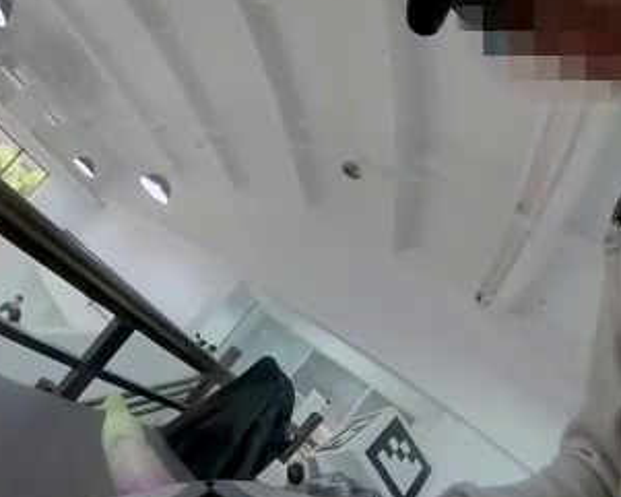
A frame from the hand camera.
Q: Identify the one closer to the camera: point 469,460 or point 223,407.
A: point 223,407
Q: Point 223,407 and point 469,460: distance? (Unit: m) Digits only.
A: 3.28
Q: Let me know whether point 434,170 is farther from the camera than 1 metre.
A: Yep
